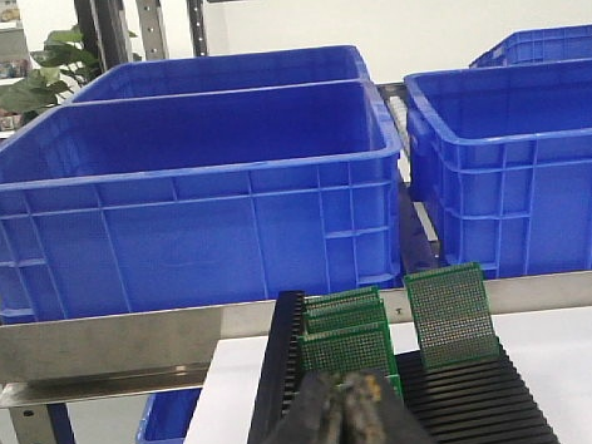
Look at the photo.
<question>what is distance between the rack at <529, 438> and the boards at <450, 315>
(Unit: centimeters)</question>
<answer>12.4cm.</answer>
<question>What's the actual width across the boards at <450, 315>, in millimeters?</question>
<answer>59mm.</answer>
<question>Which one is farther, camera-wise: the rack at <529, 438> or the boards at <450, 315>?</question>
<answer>The boards.</answer>
